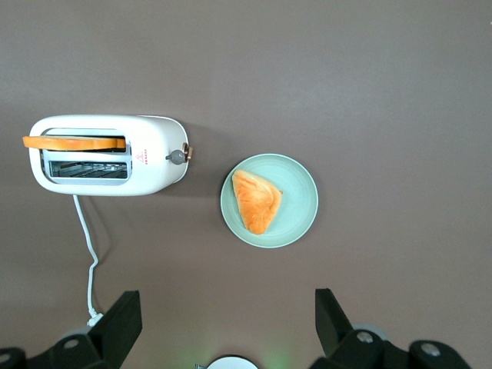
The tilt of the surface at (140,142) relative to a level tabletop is 5°.
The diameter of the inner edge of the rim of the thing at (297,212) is 186 millimetres.
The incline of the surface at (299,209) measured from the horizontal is 10°.
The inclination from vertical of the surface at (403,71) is 90°.
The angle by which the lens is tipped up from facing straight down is 10°.
